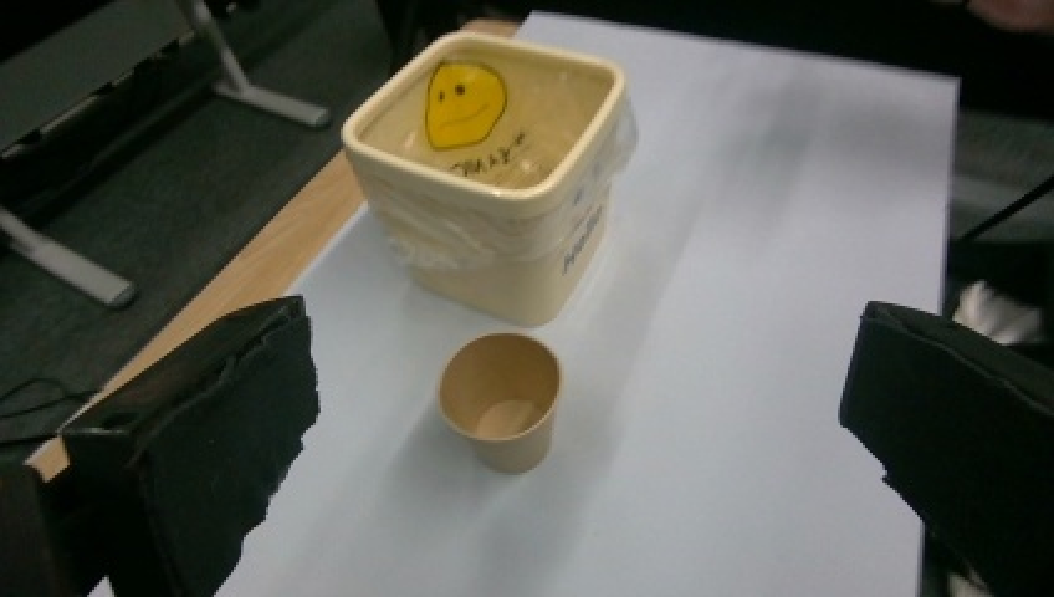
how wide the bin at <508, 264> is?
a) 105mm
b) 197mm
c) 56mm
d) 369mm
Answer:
b
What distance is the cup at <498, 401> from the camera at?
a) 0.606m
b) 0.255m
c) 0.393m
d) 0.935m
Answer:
c
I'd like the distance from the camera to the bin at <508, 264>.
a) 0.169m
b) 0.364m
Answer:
b
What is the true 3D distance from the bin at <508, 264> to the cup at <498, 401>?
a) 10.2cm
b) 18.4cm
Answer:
a
